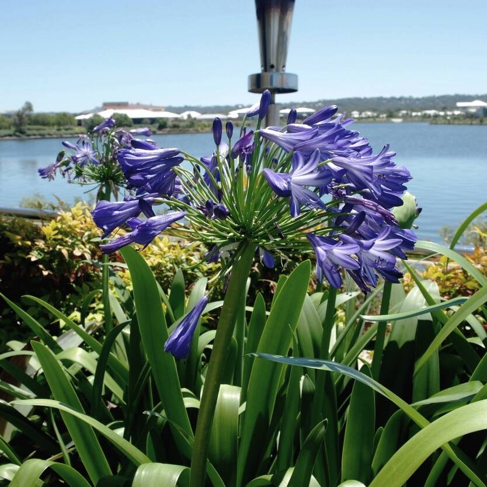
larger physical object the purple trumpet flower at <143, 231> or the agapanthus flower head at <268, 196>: The agapanthus flower head.
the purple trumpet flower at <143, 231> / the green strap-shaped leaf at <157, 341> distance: 16.1 cm.
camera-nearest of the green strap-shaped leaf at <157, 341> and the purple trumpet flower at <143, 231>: The purple trumpet flower.
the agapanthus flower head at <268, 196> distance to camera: 44.2 cm.
